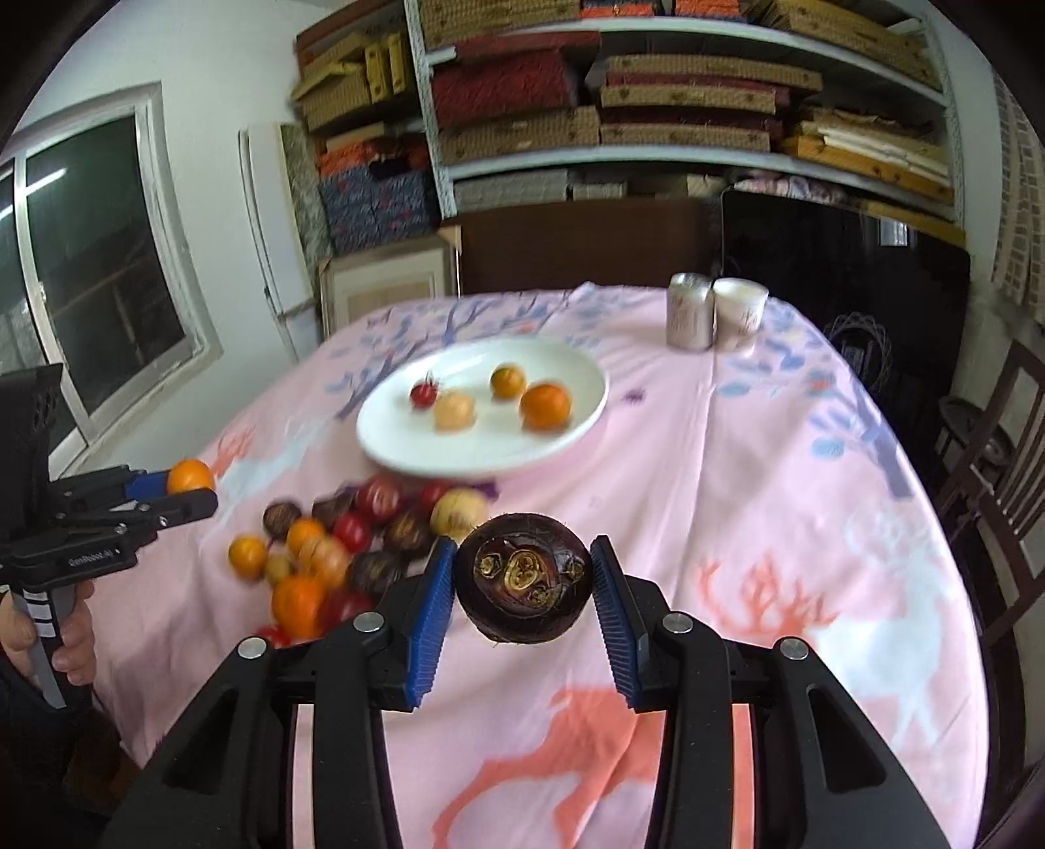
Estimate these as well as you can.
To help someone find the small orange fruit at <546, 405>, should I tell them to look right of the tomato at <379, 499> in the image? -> yes
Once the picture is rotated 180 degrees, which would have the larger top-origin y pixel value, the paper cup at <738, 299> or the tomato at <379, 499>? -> the paper cup
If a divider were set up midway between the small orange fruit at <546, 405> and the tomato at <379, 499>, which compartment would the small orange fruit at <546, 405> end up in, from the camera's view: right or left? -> right
